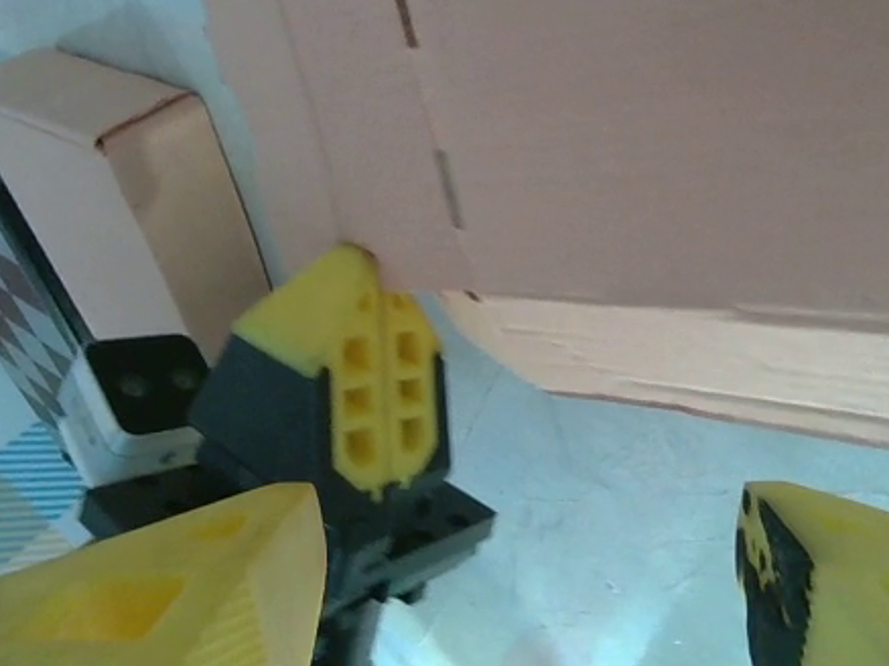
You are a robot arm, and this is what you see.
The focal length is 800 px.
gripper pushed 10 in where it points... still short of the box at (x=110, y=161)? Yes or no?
no

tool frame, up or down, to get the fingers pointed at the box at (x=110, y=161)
down

